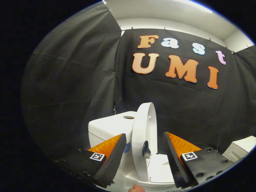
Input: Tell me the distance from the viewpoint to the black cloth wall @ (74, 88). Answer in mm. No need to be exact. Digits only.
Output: 762
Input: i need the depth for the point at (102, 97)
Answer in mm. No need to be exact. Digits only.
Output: 1067
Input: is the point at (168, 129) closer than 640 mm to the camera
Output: No
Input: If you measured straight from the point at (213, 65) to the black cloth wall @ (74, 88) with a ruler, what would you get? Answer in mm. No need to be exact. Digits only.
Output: 1697
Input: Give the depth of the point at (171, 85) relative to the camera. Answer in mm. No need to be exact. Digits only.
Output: 913
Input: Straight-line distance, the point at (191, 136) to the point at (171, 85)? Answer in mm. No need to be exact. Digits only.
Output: 781
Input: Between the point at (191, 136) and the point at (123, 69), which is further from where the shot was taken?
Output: point at (123, 69)
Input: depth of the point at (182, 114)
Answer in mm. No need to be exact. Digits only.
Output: 833
